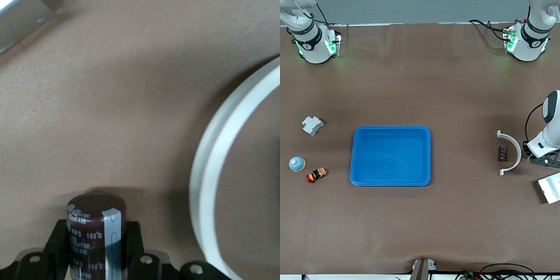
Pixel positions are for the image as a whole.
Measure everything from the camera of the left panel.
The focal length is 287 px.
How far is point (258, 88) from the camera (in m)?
0.13
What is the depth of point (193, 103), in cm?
15.4
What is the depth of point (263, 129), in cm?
15.4
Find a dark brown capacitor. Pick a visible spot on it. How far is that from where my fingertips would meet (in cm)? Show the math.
Where the fingertips would meet: pixel (97, 247), depth: about 16.4 cm
Dark brown capacitor: pixel (91, 233), depth: about 13.0 cm
Forward = object depth - fingertip depth = 13.0 - 16.4 = -3.4 cm
Right of the fingertips: about -0.1 cm
Down from the fingertips: about -2.0 cm
Total distance = sqrt(forward^2 + right^2 + down^2) = sqrt((-3.4)^2 + (-0.1)^2 + (-2.0)^2) = 3.9 cm
